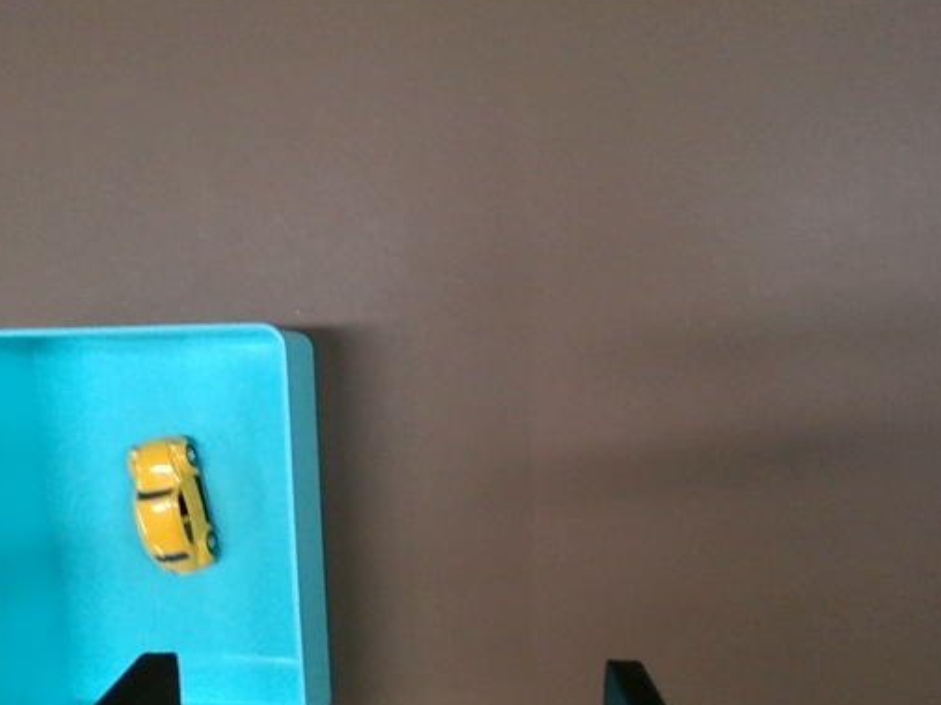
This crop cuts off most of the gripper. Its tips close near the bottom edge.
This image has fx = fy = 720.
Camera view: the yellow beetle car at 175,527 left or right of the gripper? Left.
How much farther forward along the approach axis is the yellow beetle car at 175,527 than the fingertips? 36.1 cm.
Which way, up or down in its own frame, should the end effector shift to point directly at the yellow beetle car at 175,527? Down.
